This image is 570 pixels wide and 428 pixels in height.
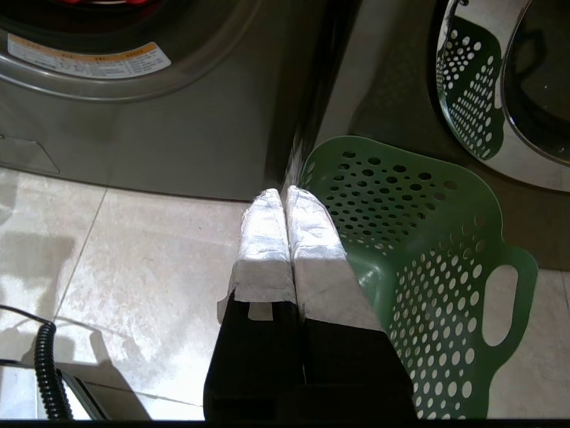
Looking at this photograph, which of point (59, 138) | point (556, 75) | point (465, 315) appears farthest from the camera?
point (59, 138)

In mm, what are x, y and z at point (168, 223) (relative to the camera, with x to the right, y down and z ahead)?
(-253, 19, 810)

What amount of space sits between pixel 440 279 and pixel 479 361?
0.181 meters

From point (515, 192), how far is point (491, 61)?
26.6 centimetres

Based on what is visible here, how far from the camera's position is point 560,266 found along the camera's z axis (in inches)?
33.81

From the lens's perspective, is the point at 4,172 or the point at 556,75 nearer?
the point at 556,75

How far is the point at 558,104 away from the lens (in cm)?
47.6

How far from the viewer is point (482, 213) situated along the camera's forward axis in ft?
1.883

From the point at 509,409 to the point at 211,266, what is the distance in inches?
24.50

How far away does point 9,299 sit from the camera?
2.275ft

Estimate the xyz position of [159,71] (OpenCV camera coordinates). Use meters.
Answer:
(-0.184, -0.208, 0.544)

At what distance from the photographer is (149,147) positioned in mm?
673

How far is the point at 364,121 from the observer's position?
0.561m

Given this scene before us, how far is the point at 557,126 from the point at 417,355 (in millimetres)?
373

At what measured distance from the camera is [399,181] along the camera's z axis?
62.6cm

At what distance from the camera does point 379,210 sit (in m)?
0.702

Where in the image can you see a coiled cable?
(45, 368)

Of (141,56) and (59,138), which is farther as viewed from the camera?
(59,138)

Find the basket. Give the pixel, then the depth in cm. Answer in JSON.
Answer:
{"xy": [440, 249], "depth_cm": 66.0}
